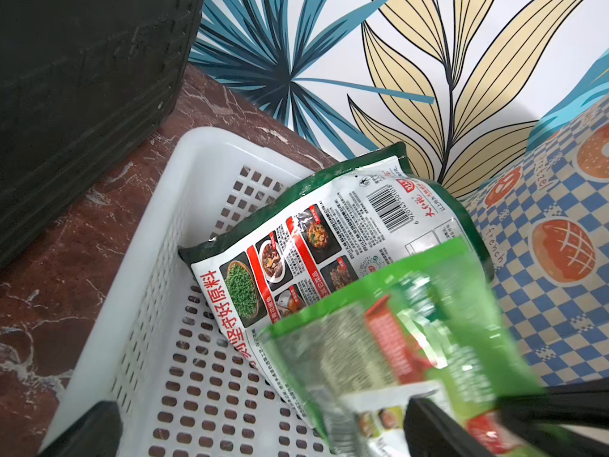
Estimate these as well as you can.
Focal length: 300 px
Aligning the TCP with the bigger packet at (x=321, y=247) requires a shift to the right.
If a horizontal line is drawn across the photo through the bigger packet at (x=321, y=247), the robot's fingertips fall below it.
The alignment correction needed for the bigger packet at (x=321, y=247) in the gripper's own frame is 48 millimeters to the right and 27 millimeters down.
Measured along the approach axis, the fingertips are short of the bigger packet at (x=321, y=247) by 154 millimeters.
